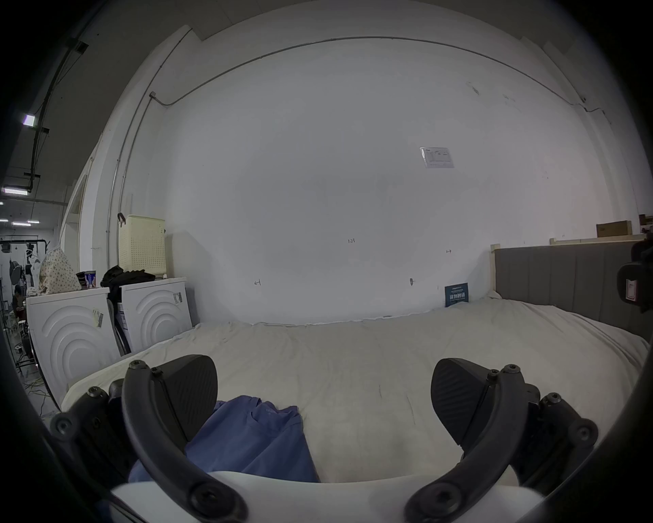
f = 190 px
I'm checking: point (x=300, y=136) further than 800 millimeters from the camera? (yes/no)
Yes

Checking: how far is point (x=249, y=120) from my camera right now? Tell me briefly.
From where the picture was taken, point (x=249, y=120) is about 1215 millimeters away.

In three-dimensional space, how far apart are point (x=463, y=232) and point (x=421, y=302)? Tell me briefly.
The 3D distance between point (x=463, y=232) and point (x=421, y=302) comes to 530 millimeters.

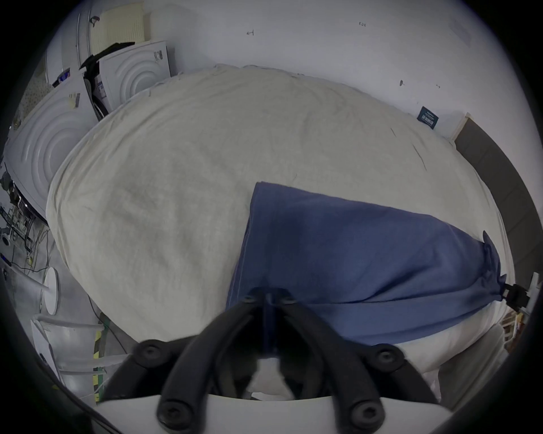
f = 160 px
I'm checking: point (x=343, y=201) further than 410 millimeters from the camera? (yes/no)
No

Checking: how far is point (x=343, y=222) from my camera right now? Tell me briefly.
From where the picture was taken, point (x=343, y=222) is about 151 millimeters away.

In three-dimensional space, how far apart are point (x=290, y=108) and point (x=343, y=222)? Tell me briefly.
The 3D distance between point (x=290, y=108) and point (x=343, y=222) comes to 268 millimeters.

